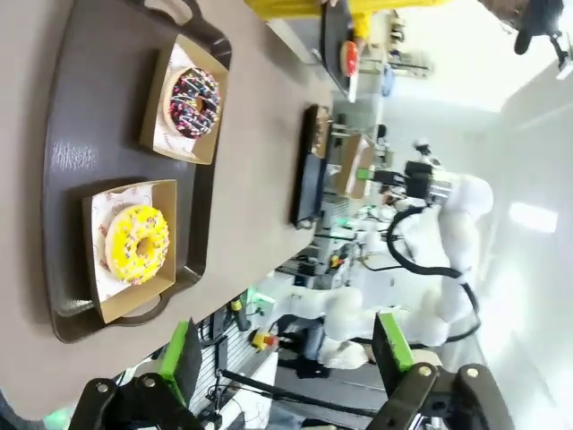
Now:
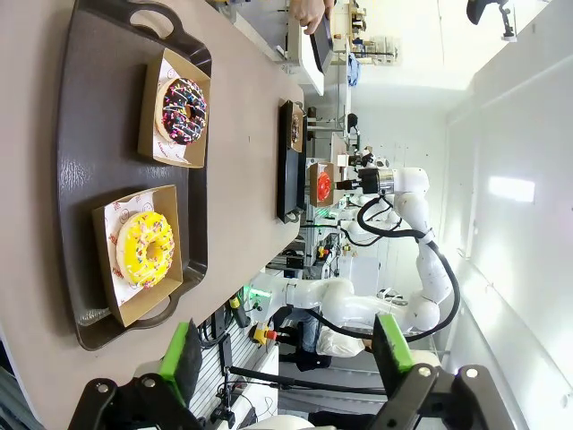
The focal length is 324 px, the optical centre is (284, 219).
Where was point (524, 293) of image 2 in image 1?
[533, 326]
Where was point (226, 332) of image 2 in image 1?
[224, 334]
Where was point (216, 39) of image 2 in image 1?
[240, 32]
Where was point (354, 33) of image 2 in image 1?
[391, 44]
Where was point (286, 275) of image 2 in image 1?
[296, 281]
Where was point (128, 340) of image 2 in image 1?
[109, 336]
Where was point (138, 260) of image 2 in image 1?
[126, 255]
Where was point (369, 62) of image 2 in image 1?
[404, 74]
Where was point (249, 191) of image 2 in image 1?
[262, 193]
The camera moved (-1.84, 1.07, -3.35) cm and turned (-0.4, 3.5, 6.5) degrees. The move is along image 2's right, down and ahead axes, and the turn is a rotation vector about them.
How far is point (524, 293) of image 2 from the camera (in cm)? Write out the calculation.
In image 1: (533, 326)
Lens distortion: too large to triangulate
Estimated depth ≈ 238.5 cm
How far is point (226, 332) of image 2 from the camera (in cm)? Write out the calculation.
In image 1: (224, 334)
Lens distortion: too large to triangulate
Estimated depth ≈ 103.1 cm
